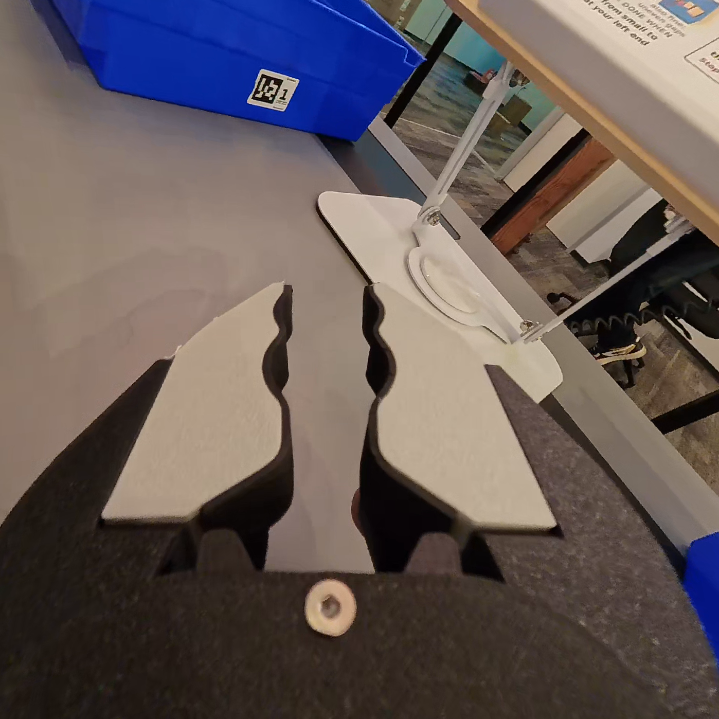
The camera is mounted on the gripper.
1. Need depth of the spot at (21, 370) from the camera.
The depth is 5.5 in.
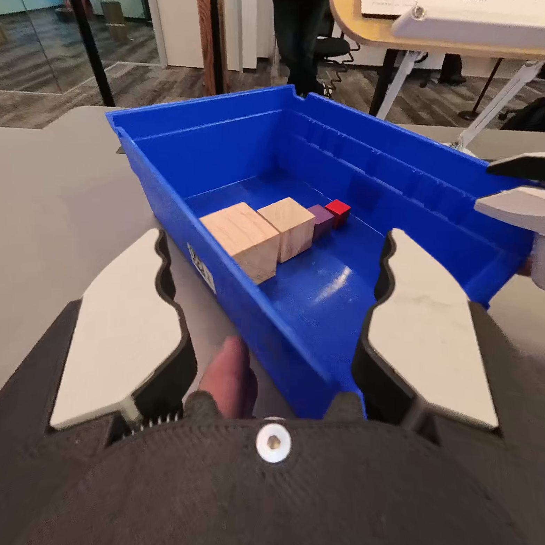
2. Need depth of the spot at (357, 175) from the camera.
The depth is 11.5 in.
